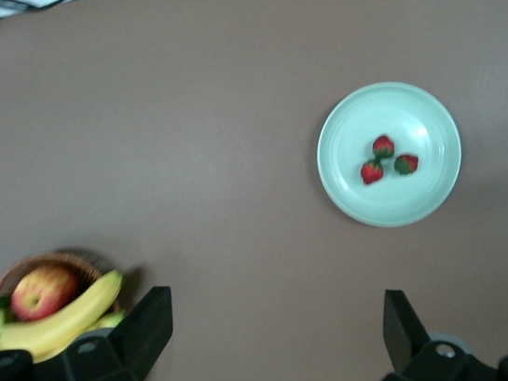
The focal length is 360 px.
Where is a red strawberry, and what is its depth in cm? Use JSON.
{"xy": [406, 162], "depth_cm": 49.4}
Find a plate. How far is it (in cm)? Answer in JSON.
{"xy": [401, 111], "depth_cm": 51.9}
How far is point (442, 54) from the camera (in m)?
0.52
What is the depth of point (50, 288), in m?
0.50
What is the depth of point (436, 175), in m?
0.52
